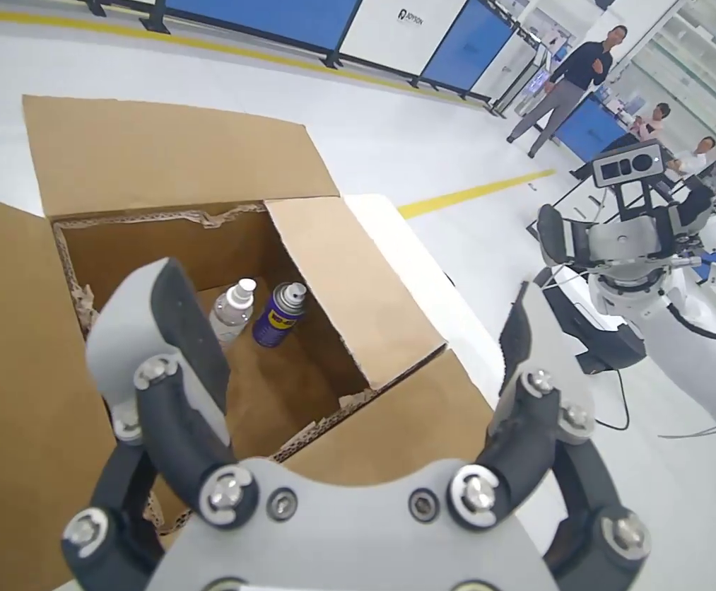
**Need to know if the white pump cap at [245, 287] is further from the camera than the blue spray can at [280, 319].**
No.

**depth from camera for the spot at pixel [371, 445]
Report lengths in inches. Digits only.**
10.9

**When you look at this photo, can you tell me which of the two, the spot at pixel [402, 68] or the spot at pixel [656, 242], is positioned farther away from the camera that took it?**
spot at pixel [402, 68]

